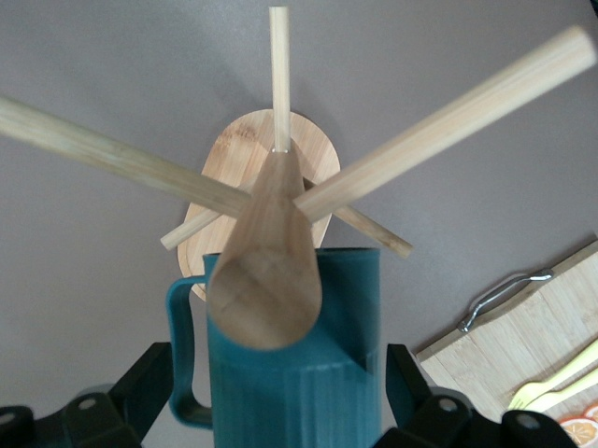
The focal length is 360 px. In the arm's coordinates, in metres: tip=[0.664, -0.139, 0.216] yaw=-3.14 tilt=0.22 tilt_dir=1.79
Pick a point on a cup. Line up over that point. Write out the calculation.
Cup: pixel (308, 392)
Spot straight below the gripper: (280, 224)
Error right in the picture ≈ 0.011 m
Error up in the picture ≈ 0.021 m, after correcting for the viewing angle (in raw pixels, the point is below the landing spot)
Picture right, in the arm's axes = (cos(yaw), sin(yaw)) = (cos(-3.14), sin(-3.14)) = (-1.000, -0.002)
Picture up, in the arm's axes = (-sin(yaw), cos(yaw)) = (0.002, -1.000)
Move = error right × picture right + error up × picture up = 0.011 × (-1.000, -0.002) + 0.021 × (0.002, -1.000) = (-0.011, -0.021) m
Goal = tip + move = (0.664, -0.139) + (-0.011, -0.021) = (0.653, -0.160) m
Length of the move = √((-0.011)² + (-0.021)²) = 0.024 m
Lined up before moving (within 0.02 m)? 0.024 ≥ 0.02, so no
